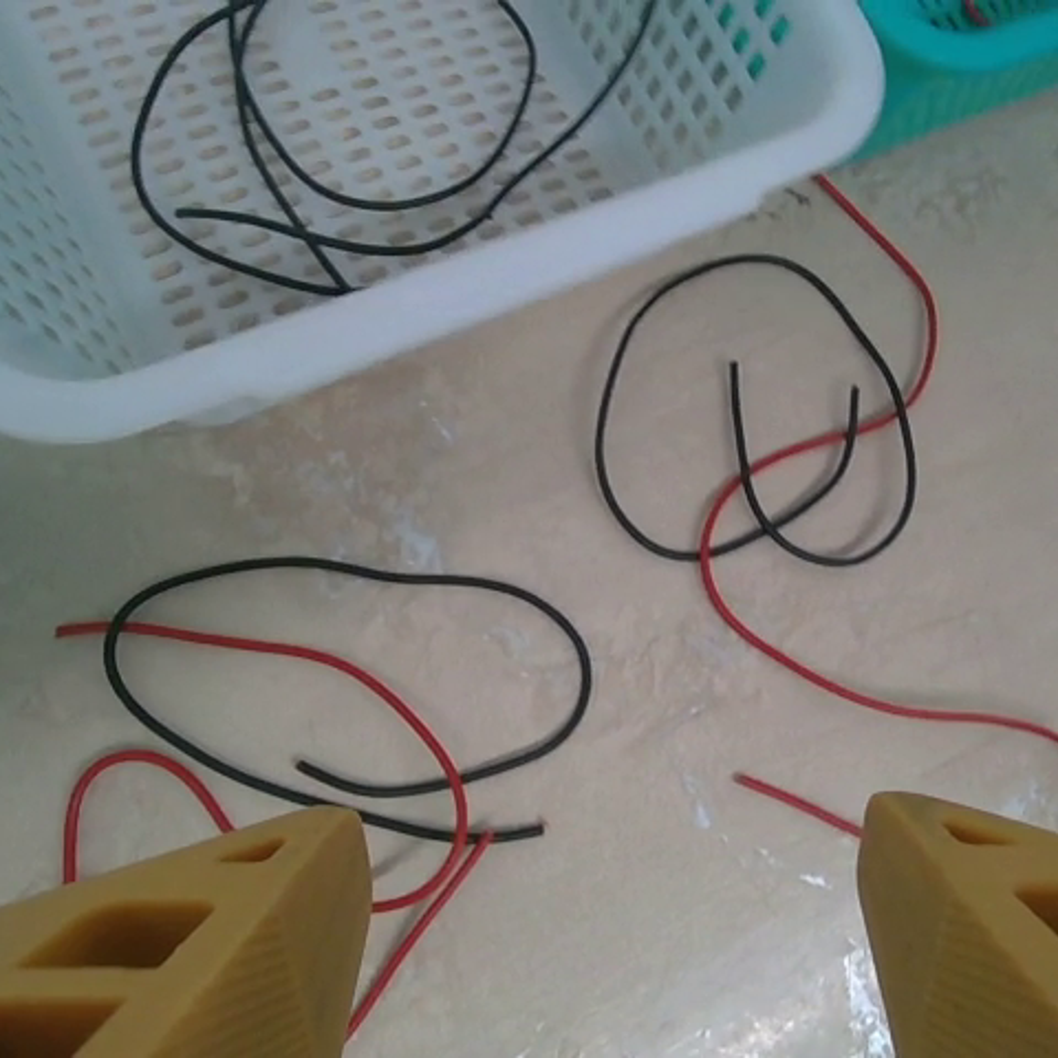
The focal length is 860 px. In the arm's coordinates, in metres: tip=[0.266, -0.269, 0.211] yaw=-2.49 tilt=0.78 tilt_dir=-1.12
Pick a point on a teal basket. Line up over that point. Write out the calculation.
Teal basket: pixel (957, 65)
Going straight down, the gripper lands at: (482, 806)
Gap right in the picture ≈ 0.123 m
Gap up in the picture ≈ 0.214 m
Picture right, in the arm's axes = (cos(yaw), sin(yaw)) = (cos(-2.49), sin(-2.49)) = (-0.795, -0.606)
Picture up, in the arm's axes = (-sin(yaw), cos(yaw)) = (0.606, -0.795)
Move = gap right × picture right + gap up × picture up = 0.123 × (-0.795, -0.606) + 0.214 × (0.606, -0.795) = (0.032, -0.245) m
Goal = tip + move = (0.266, -0.269) + (0.032, -0.245) = (0.298, -0.514) m
Length of the move = √(0.032² + (-0.245)²) = 0.247 m
Already lined up (within 0.02 m)? 0.247 ≥ 0.02, so no
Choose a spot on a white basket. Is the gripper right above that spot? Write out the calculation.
White basket: pixel (62, 320)
Going straight down, the gripper lands at: (482, 806)
Gap right in the picture ≈ -0.127 m
Gap up in the picture ≈ 0.128 m
Picture right, in the arm's axes = (cos(yaw), sin(yaw)) = (cos(-2.49), sin(-2.49)) = (-0.795, -0.606)
Picture up, in the arm's axes = (-sin(yaw), cos(yaw)) = (0.606, -0.795)
Move = gap right × picture right + gap up × picture up = -0.127 × (-0.795, -0.606) + 0.128 × (0.606, -0.795) = (0.179, -0.025) m
Goal = tip + move = (0.266, -0.269) + (0.179, -0.025) = (0.445, -0.294) m
Length of the move = √(0.179² + (-0.025)²) = 0.181 m
Lined up (within 0.02 m)? 0.181 ≥ 0.02, so no
